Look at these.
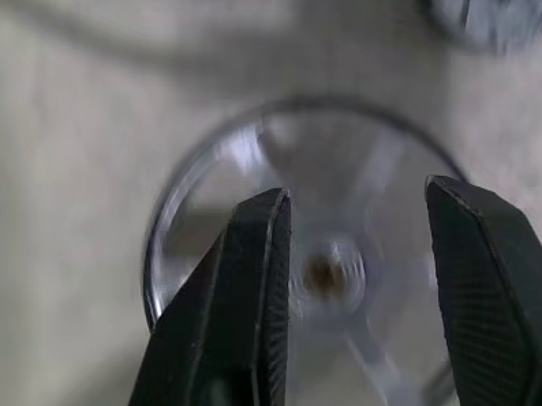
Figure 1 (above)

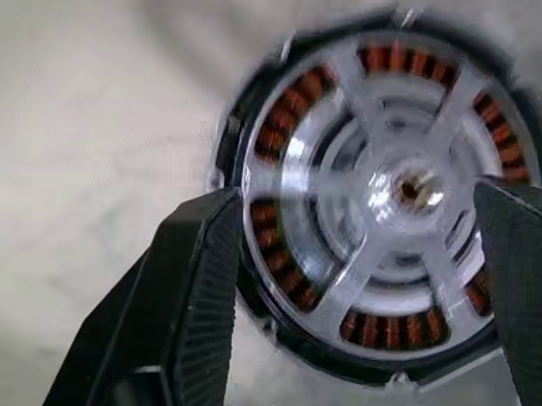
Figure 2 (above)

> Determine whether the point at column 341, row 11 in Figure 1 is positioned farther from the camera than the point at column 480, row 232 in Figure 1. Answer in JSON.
{"result": true}
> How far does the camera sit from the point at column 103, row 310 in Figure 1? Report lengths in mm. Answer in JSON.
{"result_mm": 127}
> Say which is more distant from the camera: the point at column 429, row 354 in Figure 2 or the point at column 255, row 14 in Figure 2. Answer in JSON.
{"result": "point at column 255, row 14 in Figure 2"}
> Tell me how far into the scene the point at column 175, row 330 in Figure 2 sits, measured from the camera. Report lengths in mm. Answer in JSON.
{"result_mm": 66}
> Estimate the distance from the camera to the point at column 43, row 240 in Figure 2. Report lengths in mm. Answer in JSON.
{"result_mm": 164}
